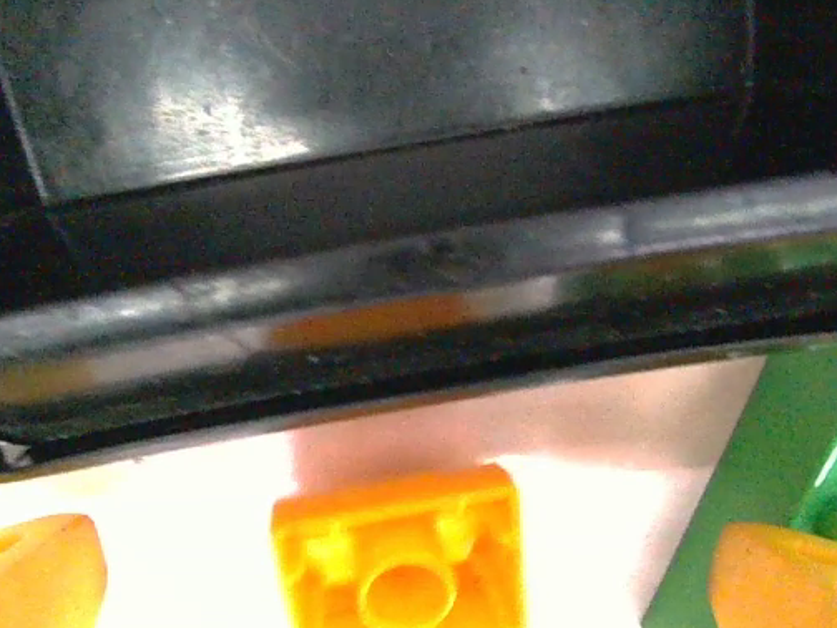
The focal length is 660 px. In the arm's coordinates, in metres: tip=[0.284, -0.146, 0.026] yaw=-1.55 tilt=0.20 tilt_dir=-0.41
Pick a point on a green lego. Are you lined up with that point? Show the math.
Green lego: at (836, 451)
Spot straight below the gripper: (400, 498)
Offset right in the picture ≈ 0.058 m
Offset up in the picture ≈ 0.018 m
Picture right, in the arm's axes = (cos(yaw), sin(yaw)) = (cos(-1.55), sin(-1.55)) = (0.021, -1.000)
Picture up, in the arm's axes = (-sin(yaw), cos(yaw)) = (1.000, 0.021)
Move = offset right × picture right + offset up × picture up = 0.058 × (0.021, -1.000) + 0.018 × (1.000, 0.021) = (0.019, -0.058) m
Target = tip + move = (0.284, -0.146) + (0.019, -0.058) = (0.303, -0.204) m
Length of the move = √(0.019² + (-0.058)²) = 0.061 m
Lined up (within 0.02 m)? 0.061 ≥ 0.02, so no
